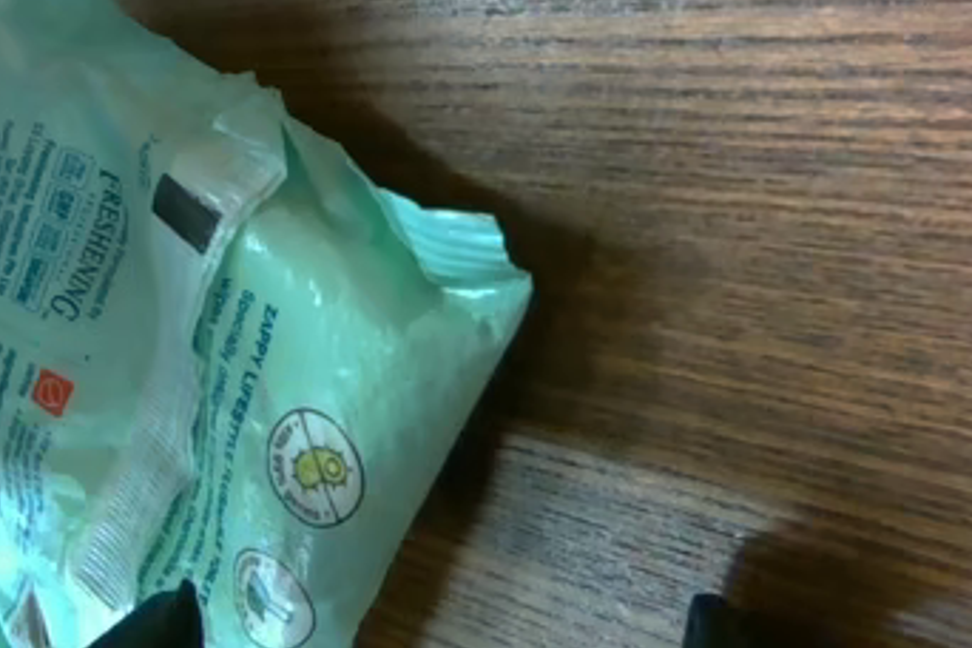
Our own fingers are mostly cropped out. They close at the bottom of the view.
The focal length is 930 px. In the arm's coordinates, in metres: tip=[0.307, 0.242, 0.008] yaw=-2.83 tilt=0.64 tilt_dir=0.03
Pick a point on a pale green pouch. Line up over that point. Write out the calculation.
Pale green pouch: pixel (243, 319)
Spot straight below the gripper: (536, 555)
Offset right in the image ~ -0.024 m
Offset up in the image ~ 0.030 m
Image right, in the arm's axes = (cos(yaw), sin(yaw)) = (cos(-2.83), sin(-2.83)) = (-0.952, -0.307)
Image up, in the arm's axes = (-sin(yaw), cos(yaw)) = (0.307, -0.952)
Move = offset right * image right + offset up * image up = -0.024 * (-0.952, -0.307) + 0.030 * (0.307, -0.952) = (0.032, -0.021) m
New position = tip + move = (0.307, 0.242) + (0.032, -0.021) = (0.339, 0.221) m
Length of the move = sqrt(0.032**2 + (-0.021)**2) = 0.038 m
Already lined up (within 0.02 m)? 0.038 >= 0.02, so no
